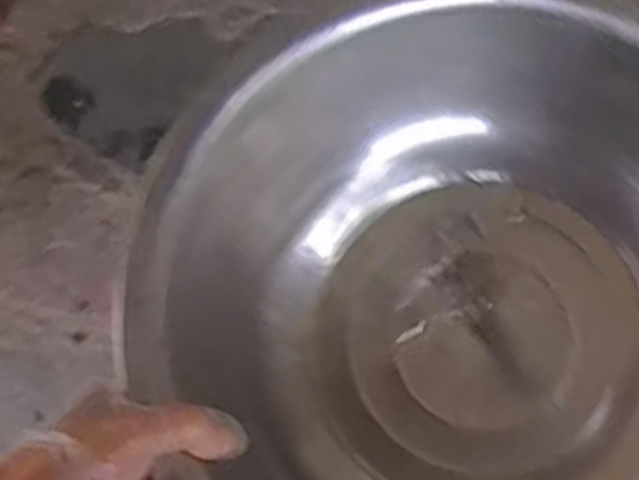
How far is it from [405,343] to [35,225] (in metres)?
1.037

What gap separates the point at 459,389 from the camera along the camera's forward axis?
57.9cm

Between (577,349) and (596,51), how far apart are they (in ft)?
0.610

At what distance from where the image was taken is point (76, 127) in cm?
156.8

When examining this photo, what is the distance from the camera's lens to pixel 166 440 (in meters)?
0.461

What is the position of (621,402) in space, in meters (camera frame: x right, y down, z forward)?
(0.194, 0.104, 0.555)

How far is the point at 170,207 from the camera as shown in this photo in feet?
1.706

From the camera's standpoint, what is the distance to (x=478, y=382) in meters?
0.579

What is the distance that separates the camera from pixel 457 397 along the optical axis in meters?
0.577

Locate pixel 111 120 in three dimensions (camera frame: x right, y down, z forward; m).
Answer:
(-0.322, -0.183, 1.572)

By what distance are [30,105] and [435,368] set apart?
1.149m

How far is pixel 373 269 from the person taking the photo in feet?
1.954

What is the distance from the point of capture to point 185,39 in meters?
1.536

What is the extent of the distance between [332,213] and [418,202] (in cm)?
5.9

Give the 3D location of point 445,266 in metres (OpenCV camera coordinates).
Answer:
(0.085, 0.019, 0.596)

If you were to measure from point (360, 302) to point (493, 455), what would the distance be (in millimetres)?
130

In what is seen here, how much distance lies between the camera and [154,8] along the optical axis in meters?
1.557
